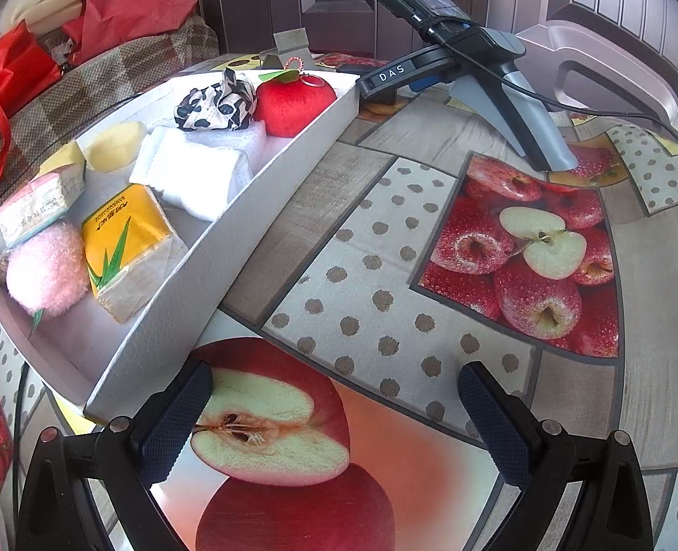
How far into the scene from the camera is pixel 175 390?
0.080 metres

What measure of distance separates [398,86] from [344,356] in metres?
0.208

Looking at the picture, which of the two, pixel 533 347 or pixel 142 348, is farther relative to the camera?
pixel 533 347

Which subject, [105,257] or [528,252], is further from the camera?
[528,252]

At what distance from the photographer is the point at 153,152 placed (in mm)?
141

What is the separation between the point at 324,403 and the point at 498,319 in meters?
0.090

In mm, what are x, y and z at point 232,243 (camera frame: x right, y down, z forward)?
(-47, -15, 125)

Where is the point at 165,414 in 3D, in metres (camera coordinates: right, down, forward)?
(-0.052, 0.041, 0.069)

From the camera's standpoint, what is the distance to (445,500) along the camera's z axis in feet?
0.264

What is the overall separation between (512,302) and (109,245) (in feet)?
0.672

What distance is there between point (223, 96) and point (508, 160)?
0.232 meters

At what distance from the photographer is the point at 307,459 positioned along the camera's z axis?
0.303ft

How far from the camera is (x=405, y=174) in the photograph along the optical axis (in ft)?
0.636

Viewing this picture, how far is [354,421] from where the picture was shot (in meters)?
0.102

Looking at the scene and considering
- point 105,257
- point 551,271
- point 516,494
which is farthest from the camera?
point 551,271

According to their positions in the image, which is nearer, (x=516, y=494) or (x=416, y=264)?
(x=516, y=494)

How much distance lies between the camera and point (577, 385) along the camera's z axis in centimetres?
10.1

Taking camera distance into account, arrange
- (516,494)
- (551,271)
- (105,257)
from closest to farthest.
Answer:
1. (516,494)
2. (105,257)
3. (551,271)

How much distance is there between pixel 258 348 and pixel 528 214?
19.0cm

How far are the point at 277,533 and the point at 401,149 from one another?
0.248 meters

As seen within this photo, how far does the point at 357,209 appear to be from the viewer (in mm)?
171

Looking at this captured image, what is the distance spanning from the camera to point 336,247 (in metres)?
0.154

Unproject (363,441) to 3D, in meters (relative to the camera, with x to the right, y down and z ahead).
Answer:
(0.009, 0.062, 0.097)
